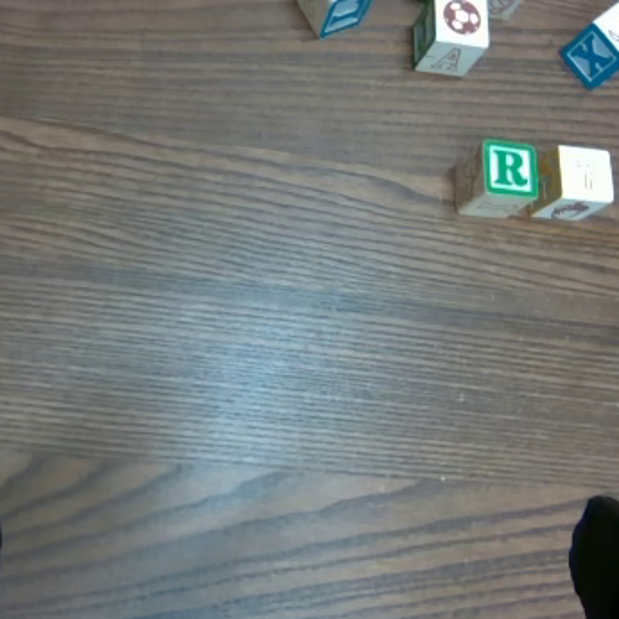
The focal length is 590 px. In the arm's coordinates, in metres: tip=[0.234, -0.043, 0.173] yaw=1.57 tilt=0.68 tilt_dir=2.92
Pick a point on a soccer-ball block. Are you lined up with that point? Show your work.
Soccer-ball block: pixel (451, 27)
Going straight down, the gripper lands at: (189, 474)
Gap right in the image ≈ 0.127 m
Gap up in the image ≈ 0.231 m
Image right, in the arm's axes = (cos(yaw), sin(yaw)) = (cos(1.57), sin(1.57)) = (0.001, 1.000)
Image up, in the arm's axes = (-sin(yaw), cos(yaw)) = (-1.000, 0.001)
Move = gap right × image right + gap up × image up = 0.127 × (0.001, 1.000) + 0.231 × (-1.000, 0.001) = (-0.231, 0.127) m
New position = tip + move = (0.234, -0.043) + (-0.231, 0.127) = (0.003, 0.084) m
Distance to move = √((-0.231)² + 0.127²) = 0.264 m
Lined up (within 0.02 m)? 0.264 ≥ 0.02, so no
